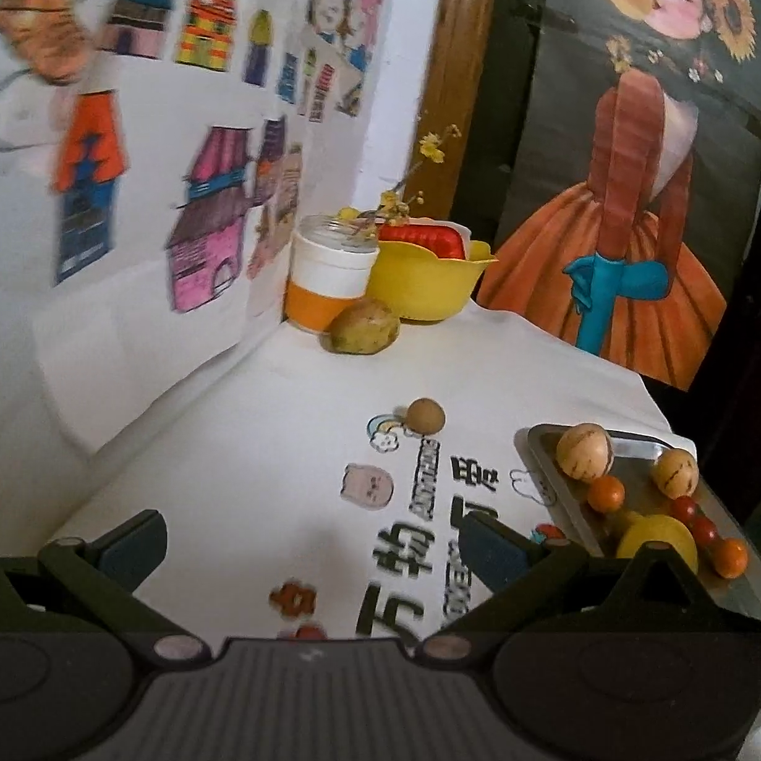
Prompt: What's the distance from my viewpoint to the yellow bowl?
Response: 48.1 cm

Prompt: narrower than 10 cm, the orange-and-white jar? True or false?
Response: true

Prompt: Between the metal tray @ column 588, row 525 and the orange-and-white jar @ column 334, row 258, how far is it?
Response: 31.2 cm

